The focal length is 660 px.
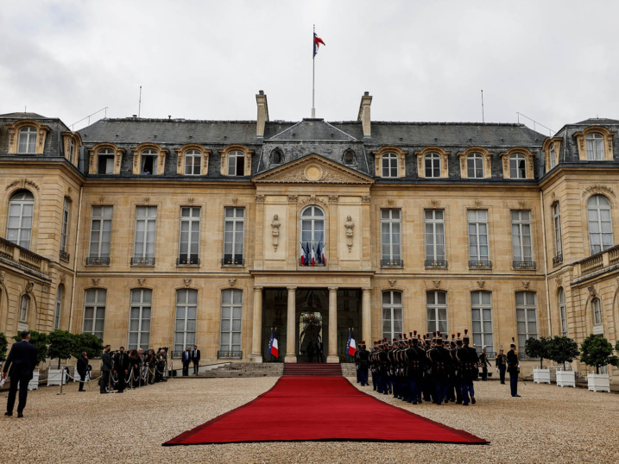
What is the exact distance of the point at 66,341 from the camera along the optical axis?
72.8ft

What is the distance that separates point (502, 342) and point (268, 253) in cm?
1127

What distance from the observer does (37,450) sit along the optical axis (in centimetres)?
770

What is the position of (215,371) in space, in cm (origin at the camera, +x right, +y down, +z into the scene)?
(-385, 571, 2713)

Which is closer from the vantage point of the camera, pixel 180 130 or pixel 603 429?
pixel 603 429

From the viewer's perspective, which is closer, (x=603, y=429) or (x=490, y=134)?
(x=603, y=429)

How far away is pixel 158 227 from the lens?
30.7m

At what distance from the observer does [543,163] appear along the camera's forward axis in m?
30.7

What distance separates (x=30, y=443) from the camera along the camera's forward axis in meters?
8.22

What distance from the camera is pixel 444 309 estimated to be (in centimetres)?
3026

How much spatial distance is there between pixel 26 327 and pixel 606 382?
67.0 ft

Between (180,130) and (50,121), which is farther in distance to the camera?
(180,130)

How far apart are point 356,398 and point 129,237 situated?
18323mm

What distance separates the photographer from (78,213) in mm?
30300

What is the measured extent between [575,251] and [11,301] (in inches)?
860

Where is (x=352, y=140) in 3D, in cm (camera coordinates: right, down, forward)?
(205, -436, 3131)

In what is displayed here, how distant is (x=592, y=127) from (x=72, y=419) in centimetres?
2417

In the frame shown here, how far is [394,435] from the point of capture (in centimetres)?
817

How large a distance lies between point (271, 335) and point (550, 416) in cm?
1933

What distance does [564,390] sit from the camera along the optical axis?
792 inches

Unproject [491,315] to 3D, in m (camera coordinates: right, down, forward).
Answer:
(8.33, 3.81, 30.05)

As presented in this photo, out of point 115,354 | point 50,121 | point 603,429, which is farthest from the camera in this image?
point 50,121

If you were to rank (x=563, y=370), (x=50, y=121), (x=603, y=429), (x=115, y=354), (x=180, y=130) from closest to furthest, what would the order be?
(x=603, y=429) → (x=115, y=354) → (x=563, y=370) → (x=50, y=121) → (x=180, y=130)
